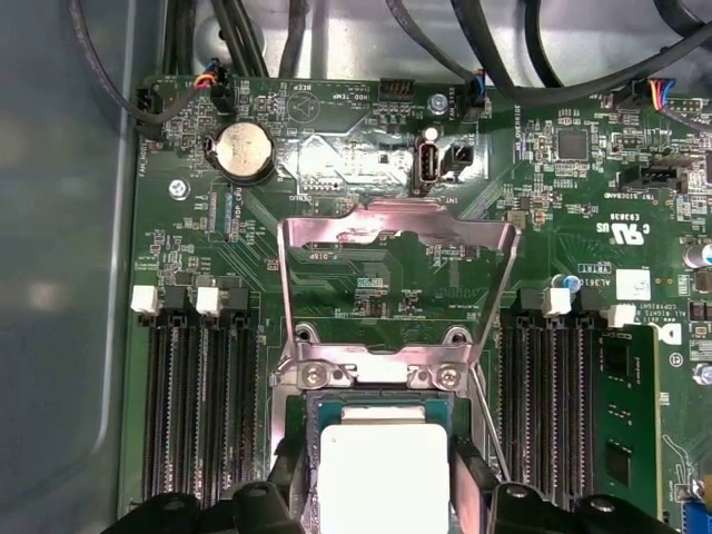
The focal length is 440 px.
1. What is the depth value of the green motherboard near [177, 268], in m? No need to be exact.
About 0.16 m from the camera.
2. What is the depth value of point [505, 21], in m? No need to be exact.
About 0.18 m from the camera.
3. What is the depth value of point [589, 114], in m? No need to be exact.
About 0.17 m from the camera.
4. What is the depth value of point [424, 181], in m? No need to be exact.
About 0.15 m from the camera.
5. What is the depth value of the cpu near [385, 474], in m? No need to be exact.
About 0.14 m from the camera.
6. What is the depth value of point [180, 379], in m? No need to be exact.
About 0.15 m from the camera.
